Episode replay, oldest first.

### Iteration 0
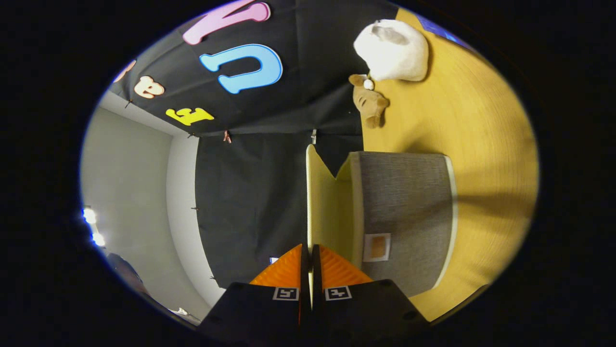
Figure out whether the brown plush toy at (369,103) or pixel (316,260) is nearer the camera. Pixel (316,260), I think.
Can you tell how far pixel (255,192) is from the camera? Estimated at 1.068 meters.
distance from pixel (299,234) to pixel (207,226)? Looks like 0.814 meters.
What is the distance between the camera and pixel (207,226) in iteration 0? Maybe 1.075 meters.

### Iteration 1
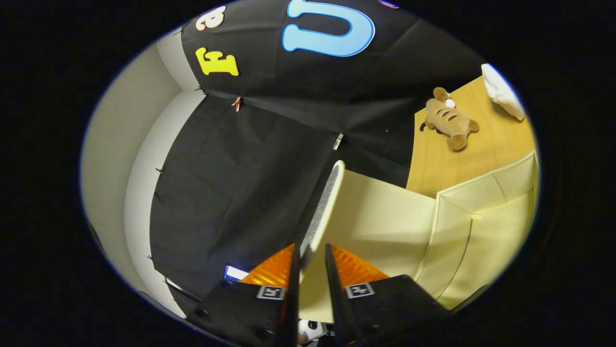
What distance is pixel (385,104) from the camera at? 0.618 meters, roughly.
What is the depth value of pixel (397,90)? It's about 0.493 meters away.

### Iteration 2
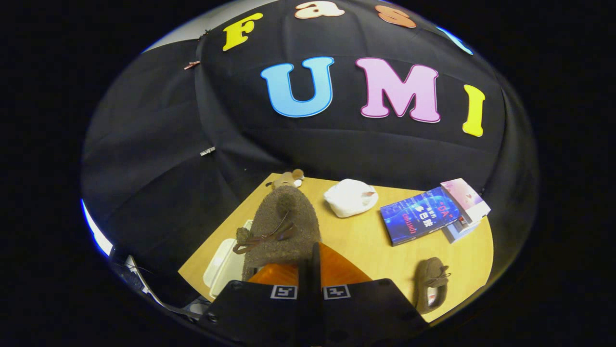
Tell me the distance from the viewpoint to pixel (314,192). Pixel (314,192) sits about 0.718 meters away.
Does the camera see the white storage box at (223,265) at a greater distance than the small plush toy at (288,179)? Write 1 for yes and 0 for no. 0
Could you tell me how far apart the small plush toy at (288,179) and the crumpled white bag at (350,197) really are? Straight line: 0.336 meters.

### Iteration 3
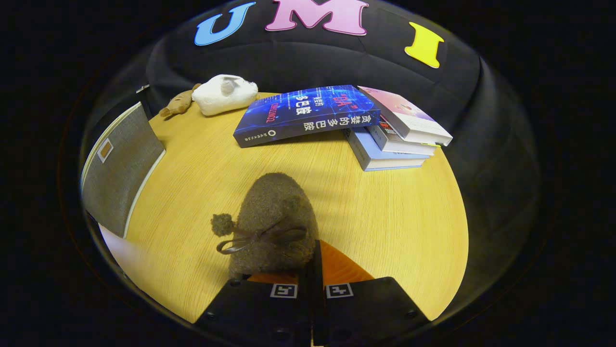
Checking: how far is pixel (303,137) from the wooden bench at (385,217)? Estimated: 0.236 meters.
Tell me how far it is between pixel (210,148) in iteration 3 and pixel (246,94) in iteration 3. It's about 0.205 meters.
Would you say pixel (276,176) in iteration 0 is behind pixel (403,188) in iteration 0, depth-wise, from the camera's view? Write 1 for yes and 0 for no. 1
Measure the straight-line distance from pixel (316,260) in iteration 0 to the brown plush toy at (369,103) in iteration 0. 0.481 meters or so.
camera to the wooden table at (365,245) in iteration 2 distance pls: I'd say 0.445 meters.
